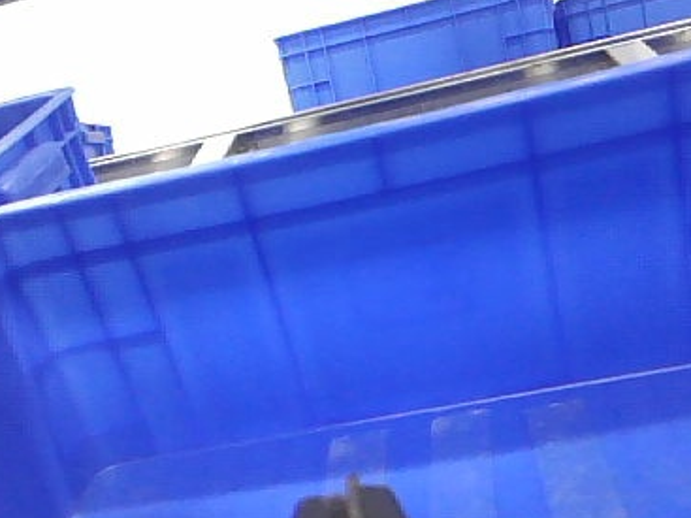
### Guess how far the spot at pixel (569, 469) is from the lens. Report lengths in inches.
16.2 in

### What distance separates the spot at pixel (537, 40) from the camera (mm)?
1285 mm

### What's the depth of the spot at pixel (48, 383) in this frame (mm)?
476 mm

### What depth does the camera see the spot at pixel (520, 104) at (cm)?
41.5 cm

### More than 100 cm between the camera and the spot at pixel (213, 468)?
No

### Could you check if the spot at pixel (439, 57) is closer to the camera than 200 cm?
Yes

